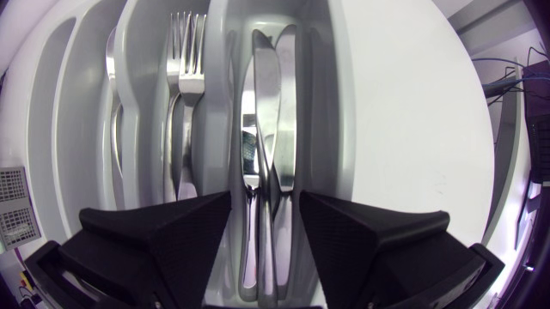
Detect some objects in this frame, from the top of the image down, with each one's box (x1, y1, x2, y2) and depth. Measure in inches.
1. silver fork: [177, 12, 206, 200]; 4.9 in
2. silver fork: [163, 12, 181, 203]; 4.8 in
3. silver table knife: [273, 25, 296, 300]; 5.0 in
4. silver table knife: [253, 30, 281, 307]; 5.0 in
5. silver table knife: [239, 58, 260, 301]; 4.9 in

